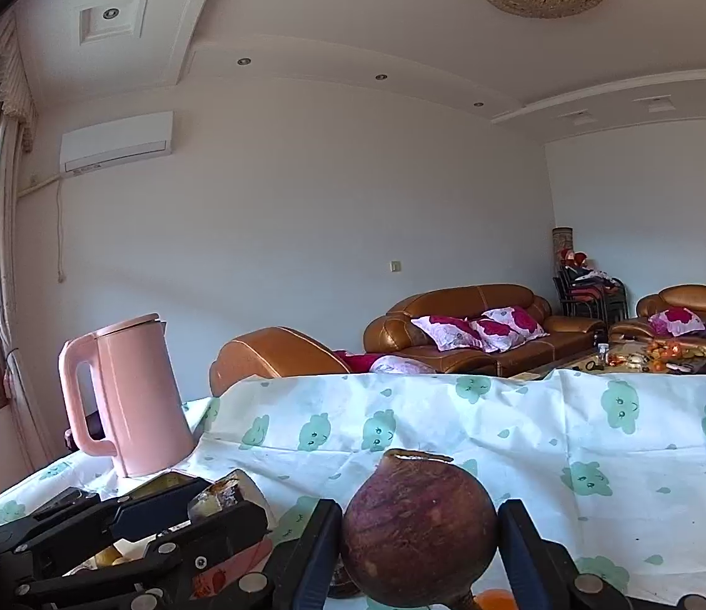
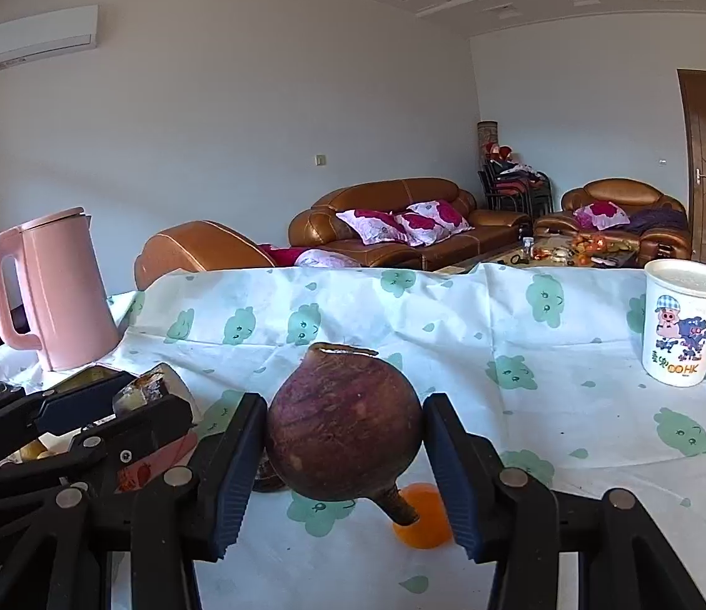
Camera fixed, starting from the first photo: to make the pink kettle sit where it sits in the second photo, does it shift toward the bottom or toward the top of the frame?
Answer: toward the top
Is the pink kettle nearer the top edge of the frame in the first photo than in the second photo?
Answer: no
